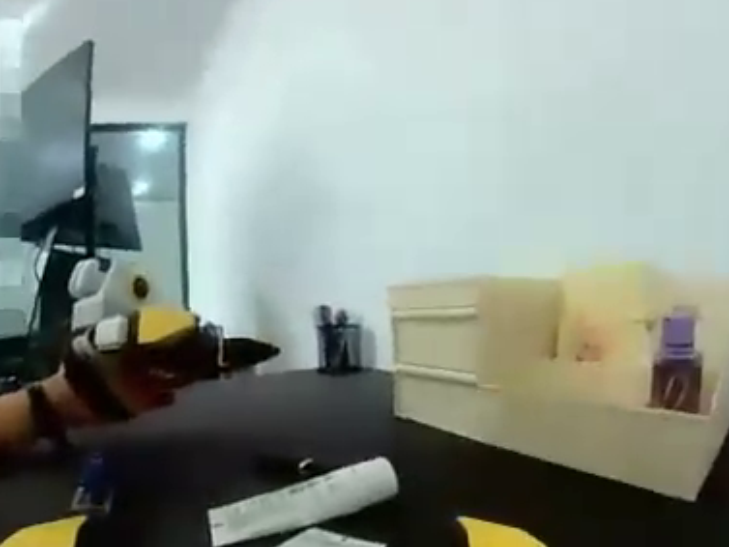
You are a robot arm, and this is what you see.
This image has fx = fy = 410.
1. Along the viewing direction, how far away is the spot at (584, 259) in m? Roughly is fine.
0.46 m
2. What is the depth value of the spot at (204, 16) in m? Roughly is fine.
1.78 m
3. How much distance separates the camera from the spot at (575, 517) in m? Roughly is fine.
0.18 m
4. Which has the lower depth value, the spot at (169, 397) or the spot at (327, 404)?
The spot at (169, 397)
